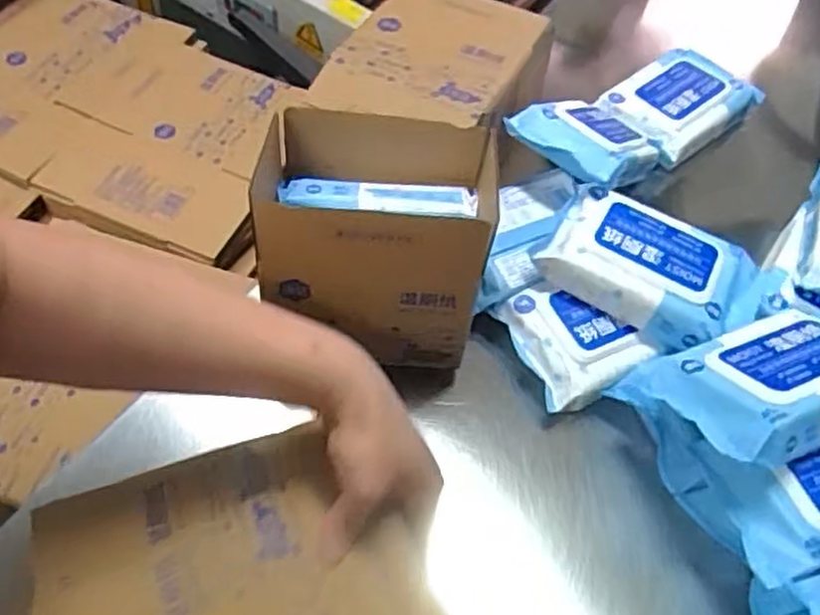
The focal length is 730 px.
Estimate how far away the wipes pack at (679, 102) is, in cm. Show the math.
Opposite edges: (659, 162), (761, 91)
Real span ≈ 13.1 cm
Span in the image = √((761 - 659)² + (162 - 91)²) = 124 px
Distance from the camera = focal length × real span / span in the image = 730 × 13.1 / 124 = 77.1 cm
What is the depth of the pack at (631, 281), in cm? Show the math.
Opposite edges: (564, 212), (730, 312)
Real span ≈ 16.0 cm
Span in the image = √((730 - 564)² + (312 - 212)²) = 194 px
Distance from the camera = focal length × real span / span in the image = 730 × 16.0 / 194 = 60.2 cm
